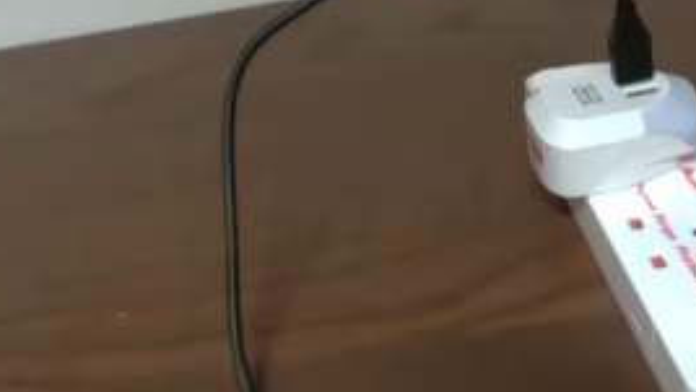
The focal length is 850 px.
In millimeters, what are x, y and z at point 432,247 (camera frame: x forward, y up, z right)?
(366, -21, 37)

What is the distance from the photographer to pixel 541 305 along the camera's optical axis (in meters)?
0.329

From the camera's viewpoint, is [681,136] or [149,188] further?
[149,188]

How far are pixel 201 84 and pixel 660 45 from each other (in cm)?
27.4

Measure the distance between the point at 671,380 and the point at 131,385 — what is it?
19.6cm

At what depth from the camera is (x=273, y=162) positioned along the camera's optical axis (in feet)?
1.437

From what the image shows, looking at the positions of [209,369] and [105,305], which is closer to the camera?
[209,369]

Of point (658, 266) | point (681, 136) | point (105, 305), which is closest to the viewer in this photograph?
point (658, 266)

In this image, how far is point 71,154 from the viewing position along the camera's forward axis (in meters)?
0.481

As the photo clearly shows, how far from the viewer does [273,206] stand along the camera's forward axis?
1.343 feet

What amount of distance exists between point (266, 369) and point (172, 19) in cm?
36.1

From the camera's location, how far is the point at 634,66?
33.4 cm

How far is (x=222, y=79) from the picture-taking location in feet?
1.719

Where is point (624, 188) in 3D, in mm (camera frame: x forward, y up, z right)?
(334, 4, 110)

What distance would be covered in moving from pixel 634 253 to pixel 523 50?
0.677 feet

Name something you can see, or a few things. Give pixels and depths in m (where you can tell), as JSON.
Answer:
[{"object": "charger cable", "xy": [232, 242]}, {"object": "white adapter", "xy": [606, 125], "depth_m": 0.327}]

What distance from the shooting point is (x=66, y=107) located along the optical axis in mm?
527

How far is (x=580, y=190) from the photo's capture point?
1.107 ft
